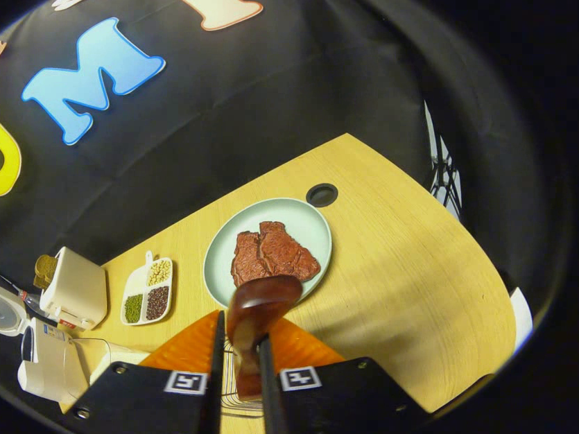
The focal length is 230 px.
Not the pixel distance, the real one: how far is the wooden table at (414,283) from the spot at pixel (191,313) (meters)?
Answer:
Estimated: 0.317 meters.
What is the depth value of the wooden spoon at (258,312) (meters)?
Answer:
Around 0.079 meters.
If I'm looking through this camera, how far away is the spot at pixel (104,149) (meters)?
Answer:
I'd estimate 0.383 meters.
Am I right that the spot at pixel (191,313) is closer to the camera than the wooden table at (414,283), or not?
Answer:
No
I need the actual distance from the spot at pixel (341,311) to the wooden spoon at (258,312), not the on-screen one. In meters, please.
Answer:
Around 0.187 meters.
Can you tell how far the spot at pixel (387,231) is from the camera (meters)?
Answer:
I'd estimate 0.273 meters.
